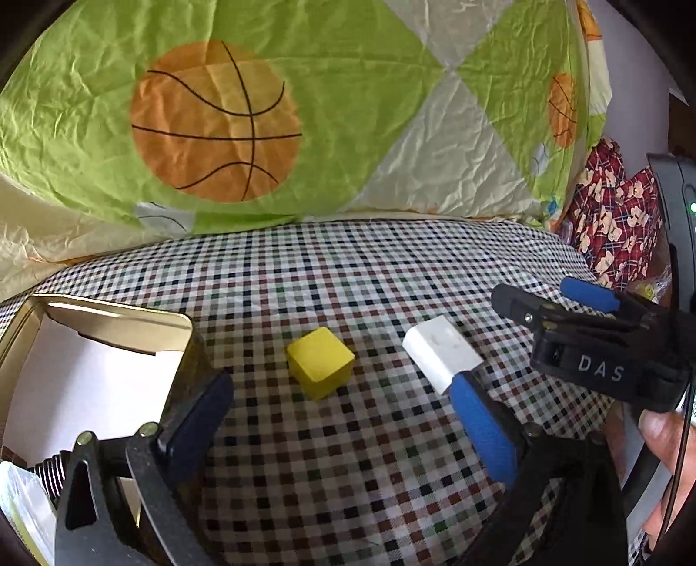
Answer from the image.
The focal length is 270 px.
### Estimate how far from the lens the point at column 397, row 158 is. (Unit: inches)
10.1 inches.

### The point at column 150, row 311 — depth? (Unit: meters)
0.118 meters.

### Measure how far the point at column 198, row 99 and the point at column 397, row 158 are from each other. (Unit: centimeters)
20.8 centimeters.

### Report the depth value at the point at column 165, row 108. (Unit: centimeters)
14.0 centimeters.

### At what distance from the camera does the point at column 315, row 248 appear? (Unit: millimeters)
265 millimeters.

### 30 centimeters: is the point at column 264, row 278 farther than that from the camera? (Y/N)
N.

